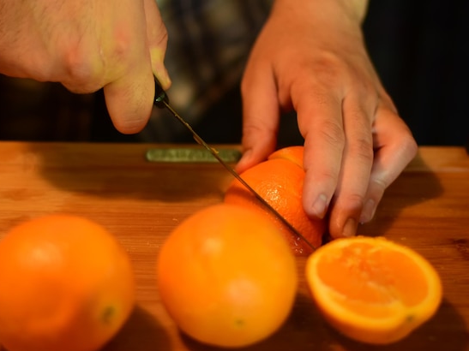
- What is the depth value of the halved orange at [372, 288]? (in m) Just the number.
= 0.462
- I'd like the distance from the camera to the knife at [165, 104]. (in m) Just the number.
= 0.578
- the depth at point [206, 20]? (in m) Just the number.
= 0.781
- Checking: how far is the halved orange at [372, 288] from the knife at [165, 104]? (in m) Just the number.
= 0.192
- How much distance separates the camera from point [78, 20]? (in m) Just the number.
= 0.523
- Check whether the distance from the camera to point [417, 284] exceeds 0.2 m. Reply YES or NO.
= YES.
